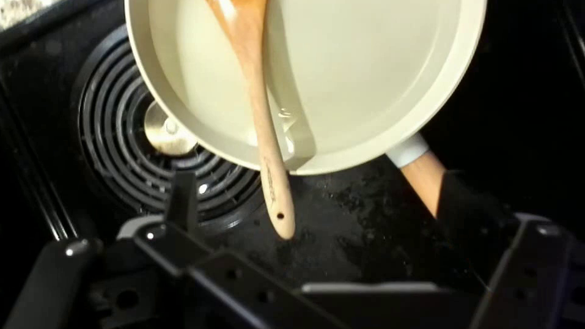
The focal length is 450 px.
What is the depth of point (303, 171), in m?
0.378
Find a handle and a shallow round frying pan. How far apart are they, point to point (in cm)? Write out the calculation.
Handle: pixel (412, 156), depth ≈ 36.8 cm
Shallow round frying pan: pixel (376, 7), depth ≈ 38.9 cm
Difference across the image ≈ 13.1 cm
Depth difference = 38.9 − 36.8 = 2.1 cm
Distance = √(difference across the image² + depth difference²) = √(13.1² + 2.1²) = 13.3 cm
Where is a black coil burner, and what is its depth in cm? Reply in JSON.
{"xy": [134, 169], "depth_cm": 46.6}
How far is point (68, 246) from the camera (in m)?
0.107
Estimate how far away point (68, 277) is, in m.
0.098
